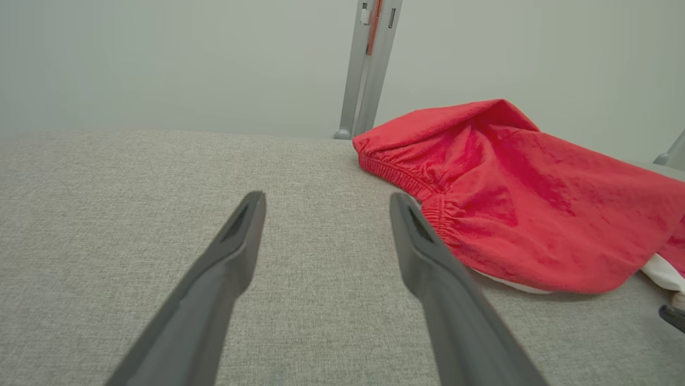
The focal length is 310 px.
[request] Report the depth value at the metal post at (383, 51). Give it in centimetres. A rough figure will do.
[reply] 64
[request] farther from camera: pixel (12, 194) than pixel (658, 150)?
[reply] no
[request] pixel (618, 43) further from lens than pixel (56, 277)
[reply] yes
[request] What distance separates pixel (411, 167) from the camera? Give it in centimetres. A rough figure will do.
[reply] 31
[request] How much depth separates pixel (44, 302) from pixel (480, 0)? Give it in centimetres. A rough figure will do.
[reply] 44
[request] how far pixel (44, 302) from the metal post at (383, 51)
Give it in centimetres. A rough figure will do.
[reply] 65
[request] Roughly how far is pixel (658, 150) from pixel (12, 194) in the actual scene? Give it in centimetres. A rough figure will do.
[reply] 139
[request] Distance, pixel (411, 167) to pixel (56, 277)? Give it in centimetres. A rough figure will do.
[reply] 29
